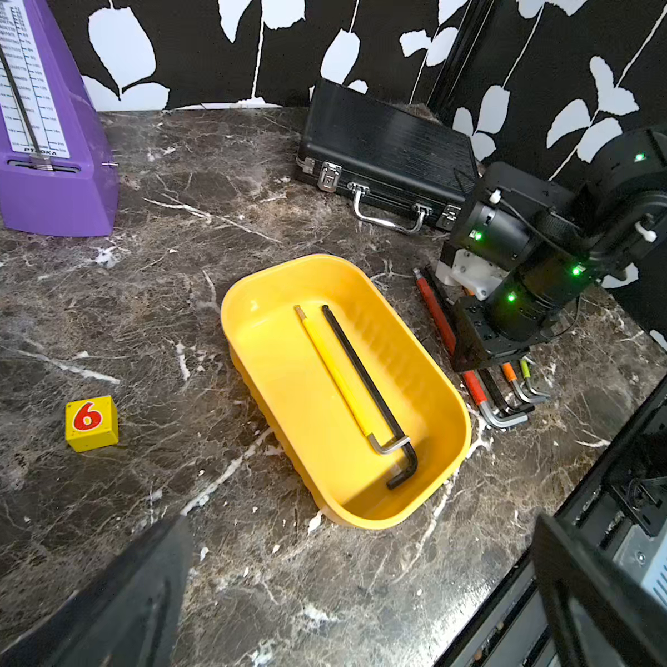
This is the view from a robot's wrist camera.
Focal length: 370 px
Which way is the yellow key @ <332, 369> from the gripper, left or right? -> Left
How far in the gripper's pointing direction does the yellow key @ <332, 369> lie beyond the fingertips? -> 27.1 centimetres
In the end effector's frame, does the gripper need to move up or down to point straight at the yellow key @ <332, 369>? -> Down
